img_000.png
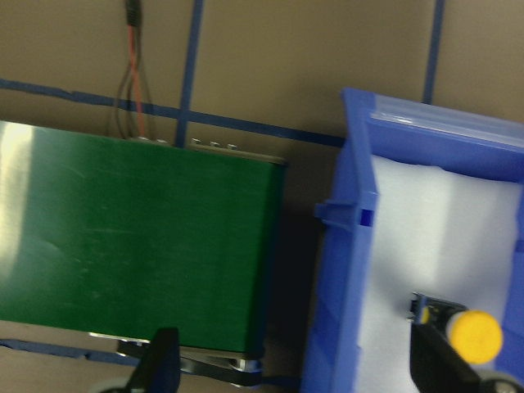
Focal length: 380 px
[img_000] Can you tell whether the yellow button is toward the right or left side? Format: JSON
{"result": "right"}
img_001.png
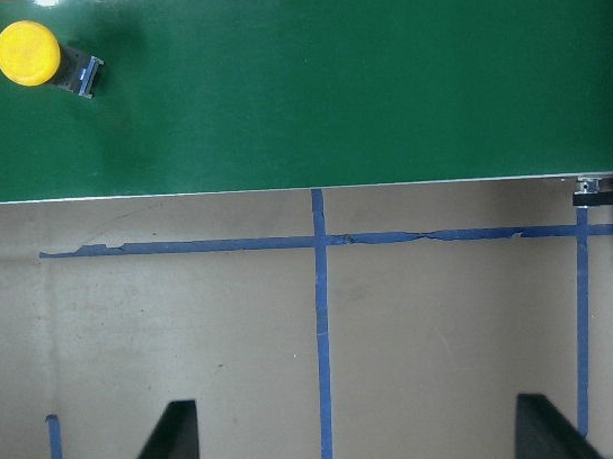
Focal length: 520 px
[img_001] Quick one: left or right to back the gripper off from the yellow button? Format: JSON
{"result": "right"}
